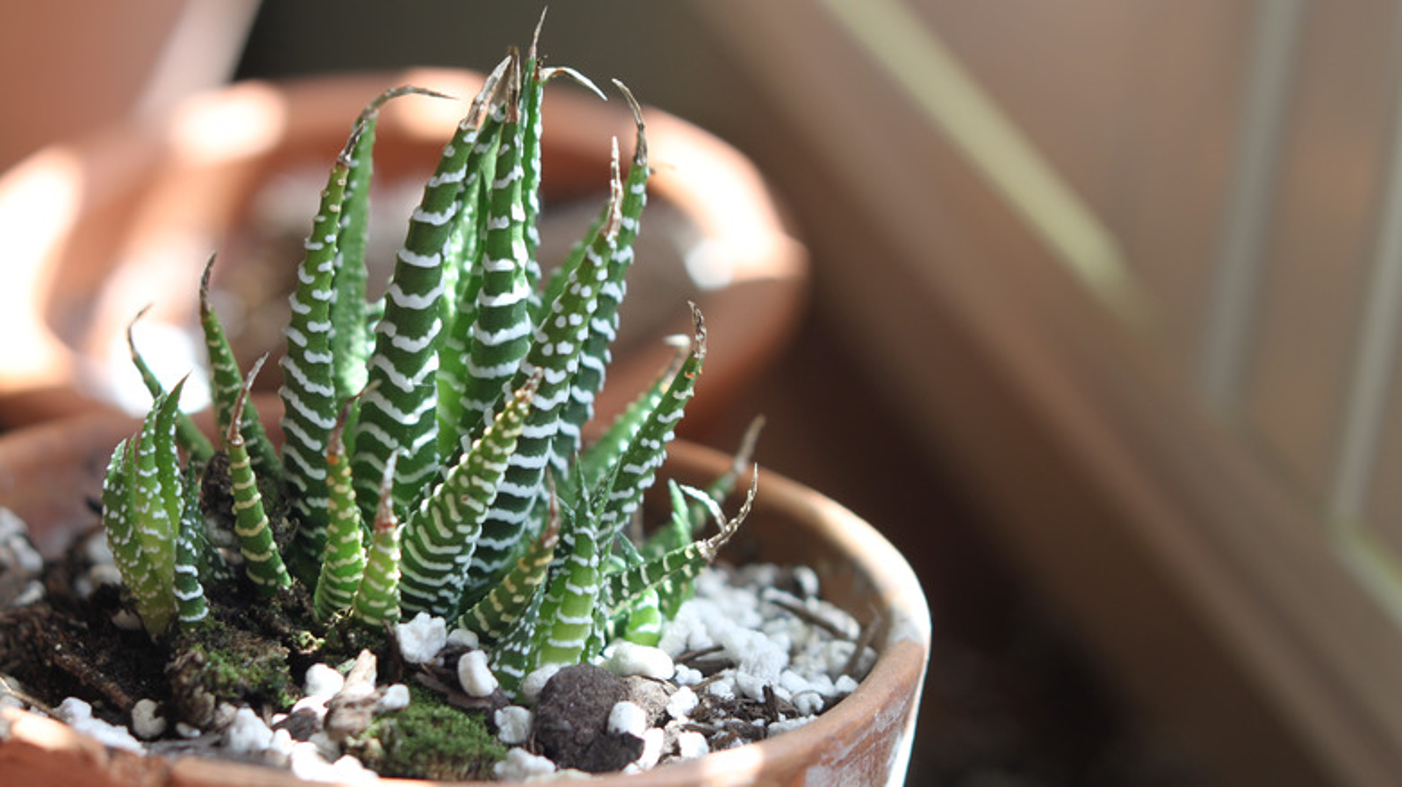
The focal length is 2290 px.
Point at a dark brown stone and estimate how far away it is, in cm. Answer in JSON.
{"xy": [583, 721], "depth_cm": 24.4}
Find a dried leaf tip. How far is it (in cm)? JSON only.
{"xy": [241, 403], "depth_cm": 23.4}
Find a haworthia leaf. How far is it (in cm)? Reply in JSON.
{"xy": [412, 340], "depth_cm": 25.0}
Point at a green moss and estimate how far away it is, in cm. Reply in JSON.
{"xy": [432, 742], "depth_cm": 23.8}
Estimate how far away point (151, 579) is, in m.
0.254
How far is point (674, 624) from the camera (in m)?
0.277
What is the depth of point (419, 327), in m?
0.250
